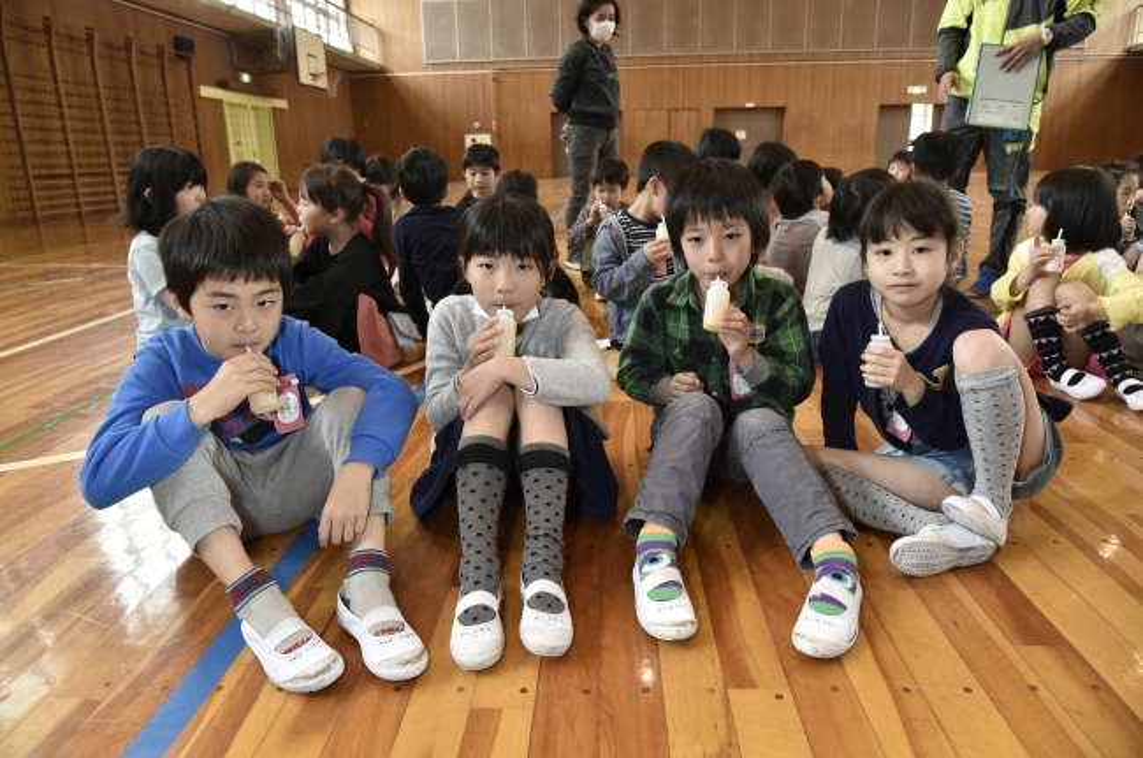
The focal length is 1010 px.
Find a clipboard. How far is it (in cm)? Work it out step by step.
Location: (1001, 92)
Edges: (1001, 127), (1003, 46)
Size in the image = sqrt((1003 - 1001)^2 + (127 - 46)^2) = 81 px
True size: about 29.5 cm
Depth = focal length * true size / size in the image = 1010 * 29.5 / 81 = 367.8 cm
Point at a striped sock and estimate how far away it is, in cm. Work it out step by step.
Location: (370, 588)
Edges: (361, 549), (380, 635)
Size in the image = sqrt((380 - 361)^2 + (635 - 549)^2) = 88 px
True size: about 14.0 cm
Depth = focal length * true size / size in the image = 1010 * 14.0 / 88 = 160.7 cm
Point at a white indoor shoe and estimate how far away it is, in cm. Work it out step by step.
Location: (939, 549)
Edges: (890, 556), (994, 542)
Size in the image = sqrt((994 - 890)^2 + (556 - 542)^2) = 105 px
True size: about 17.6 cm
Depth = focal length * true size / size in the image = 1010 * 17.6 / 105 = 169.3 cm
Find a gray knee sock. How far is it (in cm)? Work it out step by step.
Location: (480, 517)
Edges: (477, 623), (482, 437)
Size in the image = sqrt((482 - 477)^2 + (623 - 437)^2) = 186 px
True size: about 31.2 cm
Depth = focal length * true size / size in the image = 1010 * 31.2 / 186 = 169.4 cm
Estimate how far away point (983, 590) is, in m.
1.673
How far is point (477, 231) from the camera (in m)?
1.820
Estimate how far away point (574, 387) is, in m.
1.763
